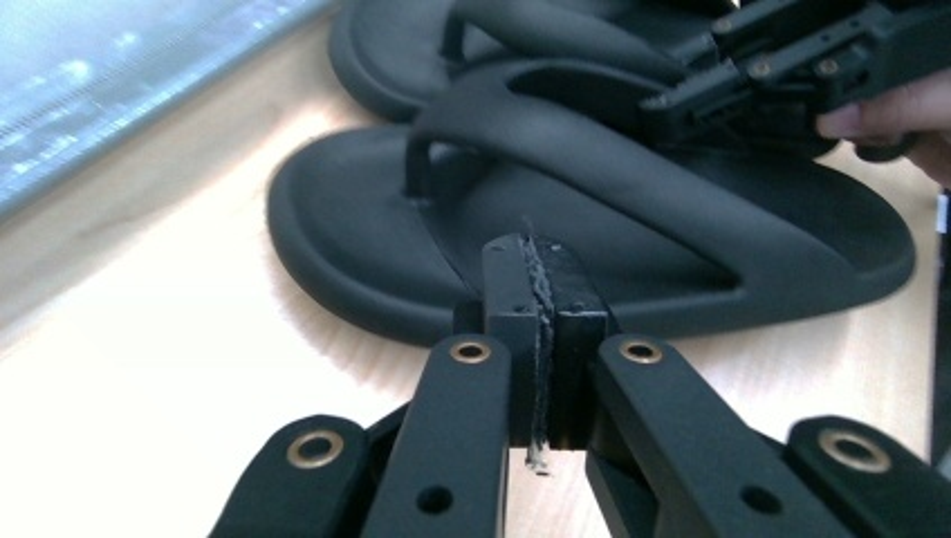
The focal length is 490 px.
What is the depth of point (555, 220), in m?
0.20
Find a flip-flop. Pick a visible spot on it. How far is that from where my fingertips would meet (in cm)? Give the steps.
Where the fingertips would meet: at (519, 277), depth: about 11.2 cm
Flip-flop: at (725, 240), depth: about 16.3 cm
Ahead = object depth - fingertip depth = 16.3 - 11.2 = 5.1 cm
Right of the fingertips: about 7.4 cm
Down from the fingertips: about -1.1 cm
Total distance = sqrt(ahead^2 + right^2 + down^2) = sqrt(5.1^2 + 7.4^2 + (-1.1)^2) = 9.1 cm
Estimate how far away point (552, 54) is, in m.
0.21
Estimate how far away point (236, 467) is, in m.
0.16
